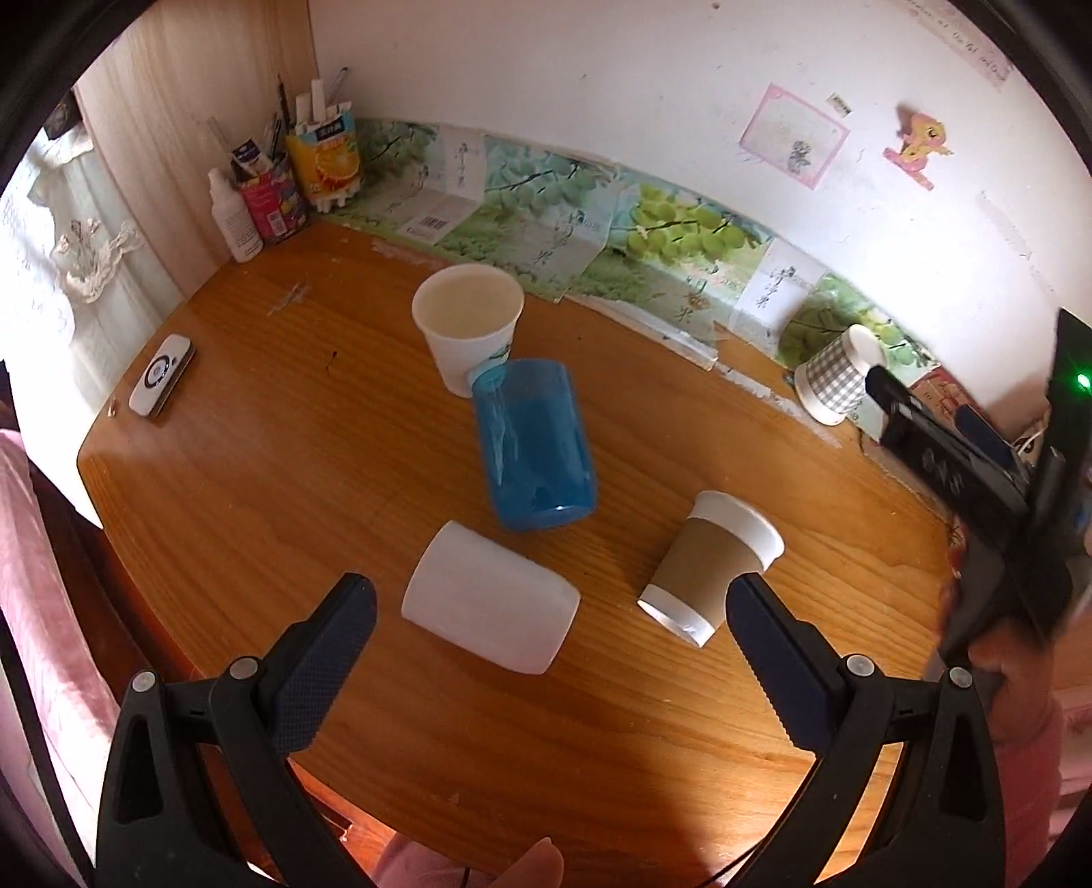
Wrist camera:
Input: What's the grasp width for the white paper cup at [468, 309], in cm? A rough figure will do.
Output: 7 centimeters.
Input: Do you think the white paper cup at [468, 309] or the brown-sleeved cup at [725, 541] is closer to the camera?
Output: The brown-sleeved cup.
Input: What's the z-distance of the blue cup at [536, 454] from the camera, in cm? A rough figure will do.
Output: 25 centimeters.
